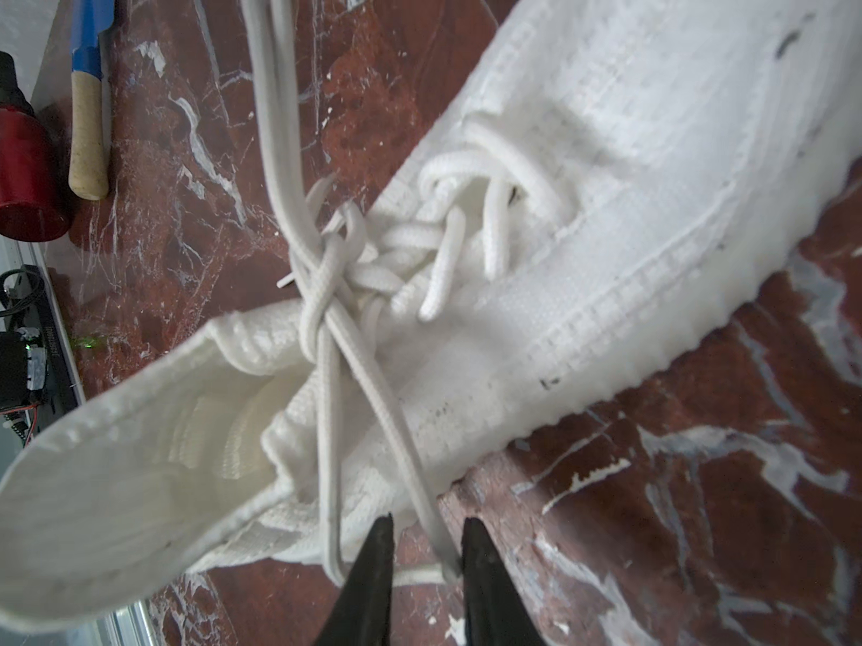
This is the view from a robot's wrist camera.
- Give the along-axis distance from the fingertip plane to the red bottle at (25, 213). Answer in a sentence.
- The along-axis distance from the fingertips to the red bottle at (25, 213) works out to 25.3 centimetres.
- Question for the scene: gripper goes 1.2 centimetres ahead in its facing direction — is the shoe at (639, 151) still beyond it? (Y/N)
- Y
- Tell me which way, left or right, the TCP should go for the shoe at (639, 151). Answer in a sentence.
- Horizontally, the shoe at (639, 151) is offset from the gripper to the right.
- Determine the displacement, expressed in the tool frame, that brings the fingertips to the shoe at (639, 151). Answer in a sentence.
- The hand-frame displacement from the fingertips to the shoe at (639, 151) is 5.0 centimetres to the right, 8.3 centimetres up and 2.8 centimetres forward.
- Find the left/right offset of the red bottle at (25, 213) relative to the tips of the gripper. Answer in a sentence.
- Lining my fingers up with the red bottle at (25, 213) takes a sideways move of 33.0 centimetres to the left.
